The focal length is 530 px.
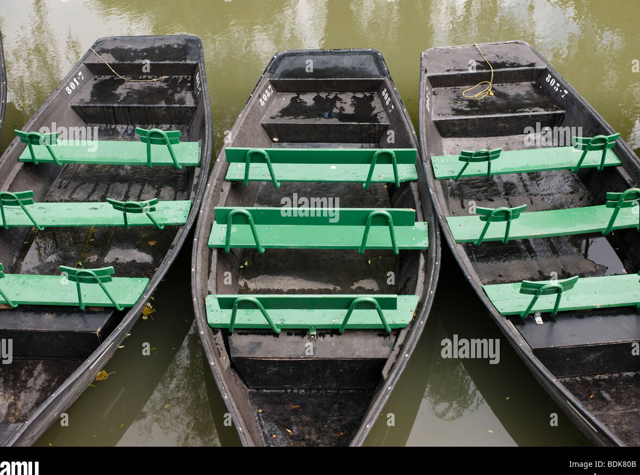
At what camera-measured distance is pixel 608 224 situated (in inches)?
210

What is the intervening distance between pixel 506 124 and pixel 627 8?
5.55 metres

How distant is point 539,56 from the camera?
7.84m

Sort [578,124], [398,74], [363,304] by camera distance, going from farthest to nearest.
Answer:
[398,74] > [578,124] > [363,304]

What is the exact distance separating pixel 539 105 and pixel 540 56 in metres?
0.97

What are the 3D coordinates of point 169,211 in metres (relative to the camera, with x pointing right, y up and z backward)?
(-1.61, 0.28, -5.68)

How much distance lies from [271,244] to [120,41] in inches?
204

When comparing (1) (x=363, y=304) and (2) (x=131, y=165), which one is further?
(2) (x=131, y=165)

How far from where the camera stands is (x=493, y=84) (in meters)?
7.76

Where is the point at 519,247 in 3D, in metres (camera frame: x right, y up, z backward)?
(2.16, -0.11, -5.81)

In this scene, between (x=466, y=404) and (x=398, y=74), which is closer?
(x=466, y=404)

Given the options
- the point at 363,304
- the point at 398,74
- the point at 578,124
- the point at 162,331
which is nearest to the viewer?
the point at 363,304

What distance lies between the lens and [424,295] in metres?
4.82

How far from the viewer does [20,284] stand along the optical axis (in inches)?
200

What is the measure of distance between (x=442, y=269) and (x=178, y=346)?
9.94 ft

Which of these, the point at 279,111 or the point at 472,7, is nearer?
the point at 279,111

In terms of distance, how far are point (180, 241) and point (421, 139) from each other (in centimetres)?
297

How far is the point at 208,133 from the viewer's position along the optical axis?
643 centimetres

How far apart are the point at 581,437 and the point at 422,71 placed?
5.00 meters

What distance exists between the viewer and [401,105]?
22.4 feet

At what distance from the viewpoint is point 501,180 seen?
6597mm

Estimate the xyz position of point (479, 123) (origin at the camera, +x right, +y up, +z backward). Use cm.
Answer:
(212, 152, -714)

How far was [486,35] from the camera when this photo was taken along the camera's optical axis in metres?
10.2
